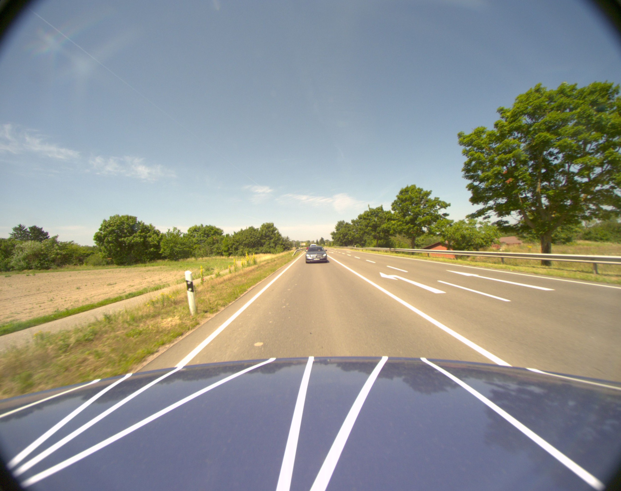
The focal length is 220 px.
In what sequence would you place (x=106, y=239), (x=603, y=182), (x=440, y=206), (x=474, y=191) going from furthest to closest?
(x=106, y=239), (x=440, y=206), (x=474, y=191), (x=603, y=182)

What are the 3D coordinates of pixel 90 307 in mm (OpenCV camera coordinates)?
(-11389, 3073, 11248)

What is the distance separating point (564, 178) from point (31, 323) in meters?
25.4

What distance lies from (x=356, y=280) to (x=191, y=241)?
54950 millimetres

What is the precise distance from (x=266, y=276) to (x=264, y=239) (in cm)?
4792

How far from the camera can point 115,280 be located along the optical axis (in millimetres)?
24154

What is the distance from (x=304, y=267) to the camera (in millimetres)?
16138

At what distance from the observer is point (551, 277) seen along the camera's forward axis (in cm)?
872

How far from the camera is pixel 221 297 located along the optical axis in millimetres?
7328

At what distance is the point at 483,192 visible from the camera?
12.9m

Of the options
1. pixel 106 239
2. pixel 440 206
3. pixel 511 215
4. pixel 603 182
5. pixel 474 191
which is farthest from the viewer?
pixel 106 239

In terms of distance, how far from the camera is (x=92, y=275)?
30.3 m

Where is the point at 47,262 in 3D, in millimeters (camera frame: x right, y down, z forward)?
(-57236, 3191, 47233)

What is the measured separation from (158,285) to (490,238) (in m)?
43.8

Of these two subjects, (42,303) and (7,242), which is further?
(7,242)

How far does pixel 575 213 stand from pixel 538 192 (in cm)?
234

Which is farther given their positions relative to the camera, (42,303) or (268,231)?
(268,231)

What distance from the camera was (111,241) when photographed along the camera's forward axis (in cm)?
4587

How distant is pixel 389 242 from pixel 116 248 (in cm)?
6128

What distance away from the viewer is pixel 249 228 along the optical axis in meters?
56.5

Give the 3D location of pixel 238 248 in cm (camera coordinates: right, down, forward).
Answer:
(-1804, 26, 5350)

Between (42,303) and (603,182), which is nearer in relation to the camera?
(603,182)

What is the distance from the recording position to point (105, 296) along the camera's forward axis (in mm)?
15204
